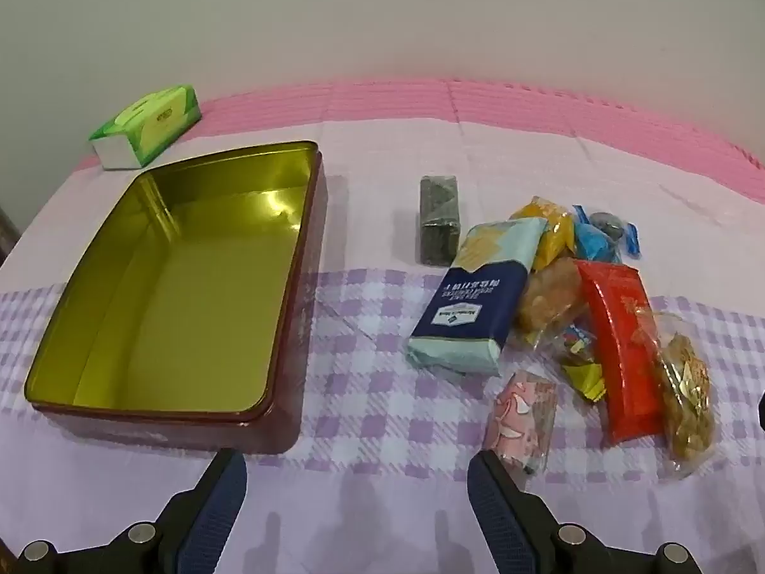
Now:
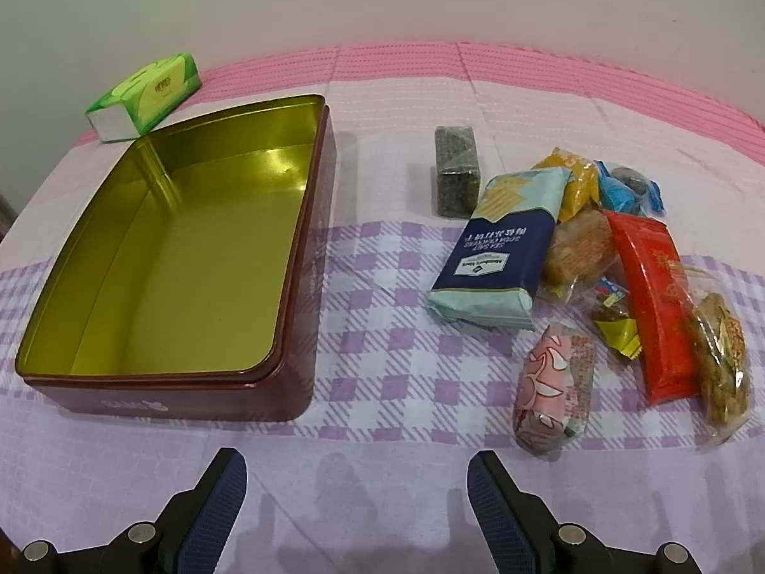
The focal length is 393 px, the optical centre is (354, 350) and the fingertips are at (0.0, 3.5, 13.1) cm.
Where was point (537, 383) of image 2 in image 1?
[501, 426]
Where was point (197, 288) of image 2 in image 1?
[195, 324]
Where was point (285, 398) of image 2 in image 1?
[275, 433]
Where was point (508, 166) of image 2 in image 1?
[488, 215]
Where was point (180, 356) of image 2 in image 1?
[178, 389]
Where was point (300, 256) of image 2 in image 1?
[291, 301]
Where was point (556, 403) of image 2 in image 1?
[517, 444]
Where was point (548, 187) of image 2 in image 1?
[523, 238]
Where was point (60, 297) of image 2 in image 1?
[65, 326]
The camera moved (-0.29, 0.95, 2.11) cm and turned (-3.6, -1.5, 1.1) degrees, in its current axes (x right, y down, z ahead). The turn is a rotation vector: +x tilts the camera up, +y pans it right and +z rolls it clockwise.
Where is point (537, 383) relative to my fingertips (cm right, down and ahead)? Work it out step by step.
In image 1: (501, 426)
Lens distortion: too large to triangulate
Depth by eye ≈ 15.9 cm
Right of the camera ≈ 8.1 cm
Down from the camera ≈ 1.5 cm
From the fingertips = (right, down, depth) − fingertips = (8.1, 1.5, 15.9) − (0.0, 3.5, 13.1) = (8.1, -2.0, 2.8) cm
Between the fingers? no
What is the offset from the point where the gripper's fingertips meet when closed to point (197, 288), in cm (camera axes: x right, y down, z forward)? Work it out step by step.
In image 1: (195, 324)
Lens distortion: too large to triangulate
Depth by eye ≈ 24.6 cm
Right of the camera ≈ -10.5 cm
Down from the camera ≈ -4.1 cm
From the fingertips = (right, down, depth) − fingertips = (-10.5, -4.1, 24.6) − (0.0, 3.5, 13.1) = (-10.5, -7.6, 11.5) cm
Between the fingers? no
